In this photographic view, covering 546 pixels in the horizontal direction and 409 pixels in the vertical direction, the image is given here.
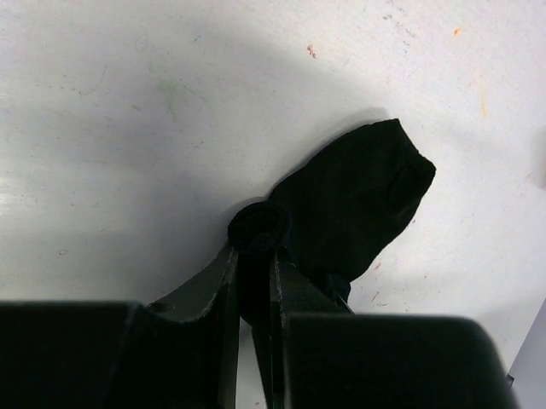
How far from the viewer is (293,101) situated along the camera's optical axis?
0.479 feet

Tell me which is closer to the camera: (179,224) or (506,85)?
(179,224)

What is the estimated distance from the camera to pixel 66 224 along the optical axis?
11.3 centimetres

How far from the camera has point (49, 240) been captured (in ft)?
0.367

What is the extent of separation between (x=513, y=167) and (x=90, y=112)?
0.336 m

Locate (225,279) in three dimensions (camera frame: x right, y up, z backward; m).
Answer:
(-0.013, -0.021, -0.095)

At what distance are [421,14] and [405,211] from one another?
0.106 metres

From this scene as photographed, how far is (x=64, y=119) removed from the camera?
0.103m

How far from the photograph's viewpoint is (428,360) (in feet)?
0.104

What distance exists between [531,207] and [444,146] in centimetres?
21.8

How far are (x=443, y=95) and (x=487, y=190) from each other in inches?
4.97

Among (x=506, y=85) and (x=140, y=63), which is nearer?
(x=140, y=63)

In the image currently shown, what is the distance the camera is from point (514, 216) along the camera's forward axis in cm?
34.0

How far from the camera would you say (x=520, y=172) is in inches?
12.27

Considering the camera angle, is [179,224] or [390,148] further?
[390,148]

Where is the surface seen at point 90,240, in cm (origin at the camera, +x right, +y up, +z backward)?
(-6.5, -1.2, -11.9)

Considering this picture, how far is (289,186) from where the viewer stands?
159mm

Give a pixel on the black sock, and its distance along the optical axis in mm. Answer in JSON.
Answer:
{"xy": [357, 196], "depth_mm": 182}
